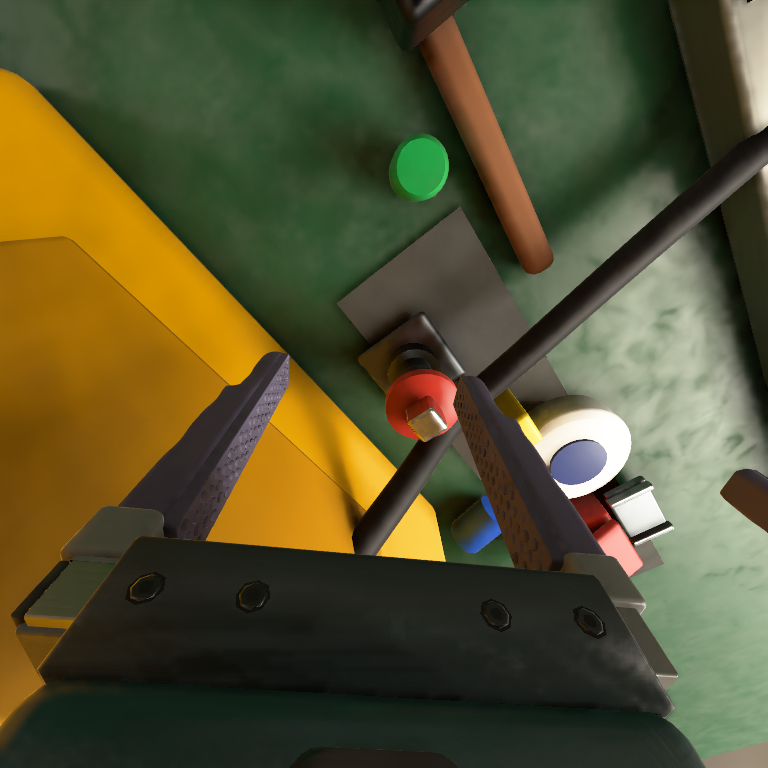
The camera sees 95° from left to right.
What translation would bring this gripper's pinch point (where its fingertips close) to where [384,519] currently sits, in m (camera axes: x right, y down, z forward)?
(0.005, 0.090, 0.058)

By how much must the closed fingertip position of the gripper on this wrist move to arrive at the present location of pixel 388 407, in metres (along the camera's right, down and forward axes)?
(0.008, 0.018, 0.068)

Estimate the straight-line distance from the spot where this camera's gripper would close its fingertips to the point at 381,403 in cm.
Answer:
17.0

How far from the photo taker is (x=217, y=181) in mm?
250

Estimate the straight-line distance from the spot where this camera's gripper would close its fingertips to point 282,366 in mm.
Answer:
43

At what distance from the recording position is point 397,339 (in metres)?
0.289

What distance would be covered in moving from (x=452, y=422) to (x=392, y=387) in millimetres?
49

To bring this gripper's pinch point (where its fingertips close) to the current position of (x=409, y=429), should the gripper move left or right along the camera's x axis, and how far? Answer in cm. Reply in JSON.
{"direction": "right", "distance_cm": 2.2}

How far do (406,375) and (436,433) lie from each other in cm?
4.3

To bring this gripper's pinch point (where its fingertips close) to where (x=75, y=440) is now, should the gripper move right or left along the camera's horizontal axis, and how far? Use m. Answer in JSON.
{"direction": "left", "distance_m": 0.101}

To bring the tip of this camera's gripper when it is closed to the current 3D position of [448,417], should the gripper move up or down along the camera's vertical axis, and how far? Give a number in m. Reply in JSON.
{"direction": "down", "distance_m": 0.025}

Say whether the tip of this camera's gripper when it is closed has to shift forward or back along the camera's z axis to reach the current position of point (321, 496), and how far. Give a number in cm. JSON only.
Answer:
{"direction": "forward", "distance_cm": 5.2}

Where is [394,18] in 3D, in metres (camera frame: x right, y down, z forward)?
(0.006, -0.192, 0.183)

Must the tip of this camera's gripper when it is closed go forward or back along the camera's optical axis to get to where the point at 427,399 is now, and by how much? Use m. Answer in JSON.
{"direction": "forward", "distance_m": 0.055}

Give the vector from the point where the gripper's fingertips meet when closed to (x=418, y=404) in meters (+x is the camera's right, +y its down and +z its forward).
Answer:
(0.027, 0.015, 0.057)

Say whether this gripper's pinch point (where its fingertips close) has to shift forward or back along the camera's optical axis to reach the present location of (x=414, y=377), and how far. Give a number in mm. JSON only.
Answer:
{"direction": "forward", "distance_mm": 59}

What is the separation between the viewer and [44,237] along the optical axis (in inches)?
6.21

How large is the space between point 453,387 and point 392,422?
0.048 m

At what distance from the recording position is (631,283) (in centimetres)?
29.3

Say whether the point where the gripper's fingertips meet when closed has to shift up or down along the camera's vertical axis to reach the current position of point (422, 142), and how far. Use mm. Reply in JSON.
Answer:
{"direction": "up", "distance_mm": 143}
